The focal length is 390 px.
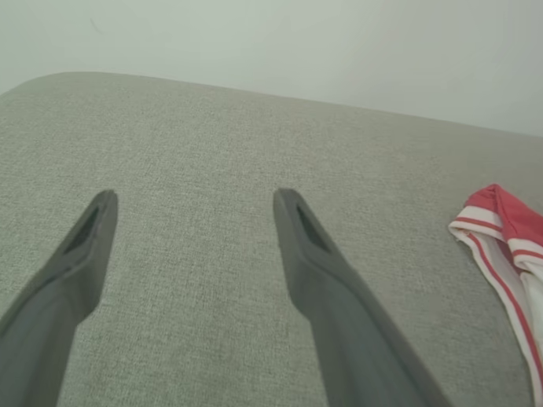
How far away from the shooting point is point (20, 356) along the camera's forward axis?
59mm

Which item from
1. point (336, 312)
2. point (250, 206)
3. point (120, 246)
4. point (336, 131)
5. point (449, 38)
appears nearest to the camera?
point (336, 312)

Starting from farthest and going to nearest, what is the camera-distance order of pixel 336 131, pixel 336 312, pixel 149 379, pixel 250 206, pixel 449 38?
pixel 449 38 > pixel 336 131 > pixel 250 206 > pixel 149 379 > pixel 336 312

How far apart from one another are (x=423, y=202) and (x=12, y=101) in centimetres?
41.3

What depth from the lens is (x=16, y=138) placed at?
301 millimetres

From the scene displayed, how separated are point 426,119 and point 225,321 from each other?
14.46 inches

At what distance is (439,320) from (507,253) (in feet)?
0.250

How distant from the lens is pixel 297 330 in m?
0.209

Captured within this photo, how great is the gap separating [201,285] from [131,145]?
156 millimetres

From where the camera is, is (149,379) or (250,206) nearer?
(149,379)

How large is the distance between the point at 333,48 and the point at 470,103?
235 millimetres

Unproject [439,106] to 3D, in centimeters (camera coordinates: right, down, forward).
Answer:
(26.4, -15.6, 66.5)

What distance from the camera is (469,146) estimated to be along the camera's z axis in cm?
42.3

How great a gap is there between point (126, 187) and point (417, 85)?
1.745ft

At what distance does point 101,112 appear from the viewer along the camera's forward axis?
0.357m

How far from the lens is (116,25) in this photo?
22.77 inches

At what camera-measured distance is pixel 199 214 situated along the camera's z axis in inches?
10.12

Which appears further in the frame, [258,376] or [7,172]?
[7,172]

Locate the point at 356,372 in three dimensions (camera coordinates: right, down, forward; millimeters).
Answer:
(14, 29, 70)

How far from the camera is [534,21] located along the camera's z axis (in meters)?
0.595

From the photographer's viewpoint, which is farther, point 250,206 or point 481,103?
point 481,103

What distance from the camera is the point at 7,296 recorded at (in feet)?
0.600

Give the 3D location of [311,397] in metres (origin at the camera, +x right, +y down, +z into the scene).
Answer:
(0.018, 0.091, 0.187)
